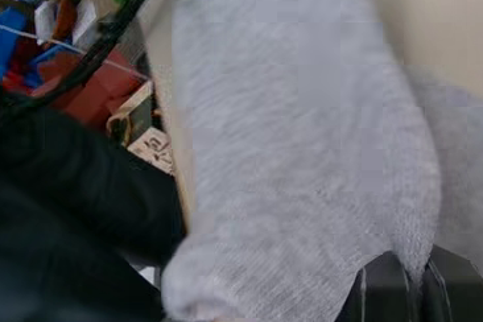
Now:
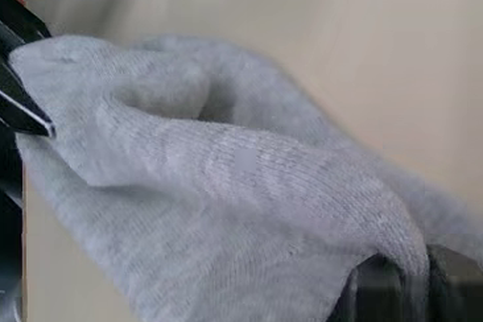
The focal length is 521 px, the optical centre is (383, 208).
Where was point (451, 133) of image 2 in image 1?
out of view
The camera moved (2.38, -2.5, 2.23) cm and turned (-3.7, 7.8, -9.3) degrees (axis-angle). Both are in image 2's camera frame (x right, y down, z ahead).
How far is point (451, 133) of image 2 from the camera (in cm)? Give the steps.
Match in image 1: out of view, so can't triangulate
Estimated depth ≈ 15.0 cm
